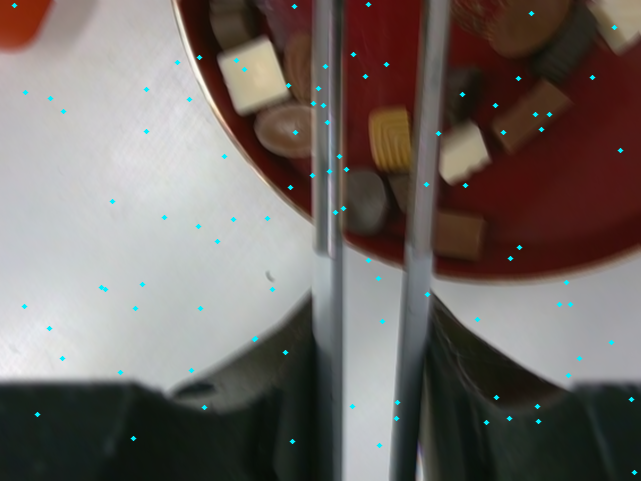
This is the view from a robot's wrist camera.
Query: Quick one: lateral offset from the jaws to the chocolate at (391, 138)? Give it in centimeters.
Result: right 0.8
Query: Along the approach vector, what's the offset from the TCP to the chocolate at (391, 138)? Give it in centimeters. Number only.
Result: 9.6
